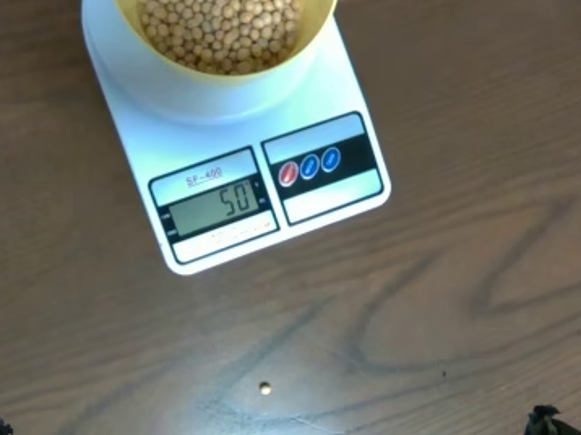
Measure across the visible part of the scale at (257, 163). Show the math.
Physical size ≈ 15.2 cm
Edge pixels: (117, 131), (344, 48)
Size in pixels = √((344 - 117)² + (131 - 48)²) = 242 px
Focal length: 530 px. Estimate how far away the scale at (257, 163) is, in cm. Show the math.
Distance from the camera = focal length × physical size / size in pixels = 530 × 15.2 / 242 = 33.3 cm
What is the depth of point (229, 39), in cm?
29.7
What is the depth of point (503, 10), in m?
0.376
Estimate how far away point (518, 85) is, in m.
0.375
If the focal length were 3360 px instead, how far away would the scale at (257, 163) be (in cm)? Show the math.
Distance from the camera = focal length × physical size / size in pixels = 3360 × 15.2 / 242 = 211.0 cm
